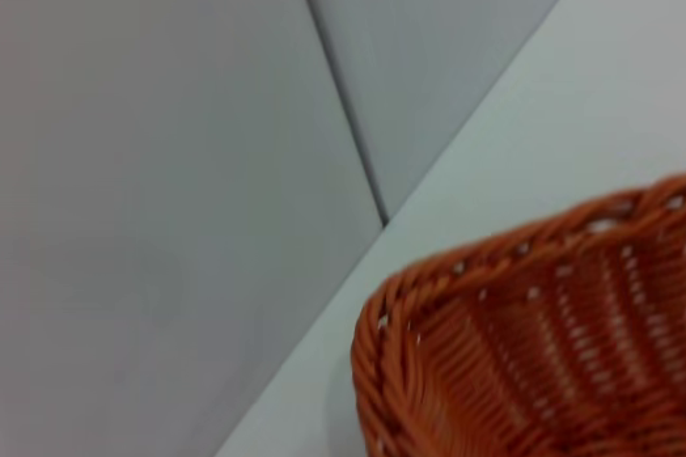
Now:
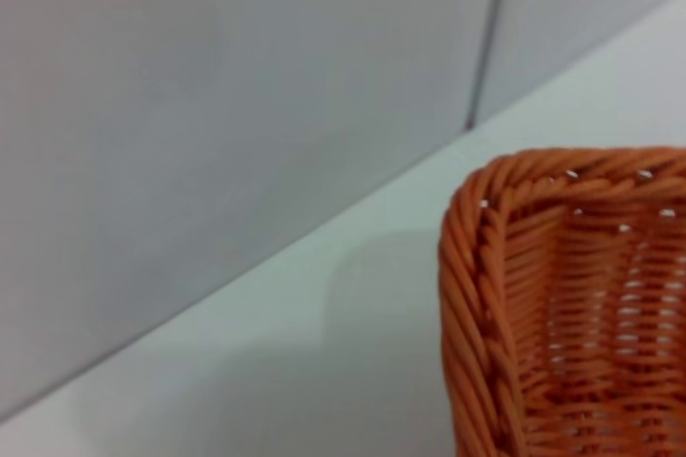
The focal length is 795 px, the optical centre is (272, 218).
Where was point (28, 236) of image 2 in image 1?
out of view
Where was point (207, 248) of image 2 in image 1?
[184, 435]
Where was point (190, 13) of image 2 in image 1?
[64, 257]
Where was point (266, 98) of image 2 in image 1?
[175, 289]
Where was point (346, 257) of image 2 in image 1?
[321, 391]
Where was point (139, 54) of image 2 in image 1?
[30, 308]
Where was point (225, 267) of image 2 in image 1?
[212, 444]
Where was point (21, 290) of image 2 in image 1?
out of view
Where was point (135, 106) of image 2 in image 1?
[48, 350]
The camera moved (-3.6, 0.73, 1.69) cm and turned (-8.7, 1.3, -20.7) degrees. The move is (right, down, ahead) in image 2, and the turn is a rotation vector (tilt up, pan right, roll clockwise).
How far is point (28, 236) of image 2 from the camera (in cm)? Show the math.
Same point in image 1: out of view, so can't triangulate
Depth ≈ 22.8 cm
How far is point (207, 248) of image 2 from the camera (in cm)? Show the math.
Same point in image 1: (184, 435)
Lens distortion: small
Corrected for the turn = (184, 435) rotated by (8.7, -1.3, 20.7) degrees = (120, 266)
Parallax in x = 120 − 207 = -87 px
Pixels from centre = 120 − 272 = -152 px
Depth = (focal length × move right − pixels from centre × move ahead) / parallax = (795 × (-3.6) − (-152) × 1.69) / (-87) = (-2862 − (-256.88)) / (-87) = -2605.12 / (-87) = 29.9 cm
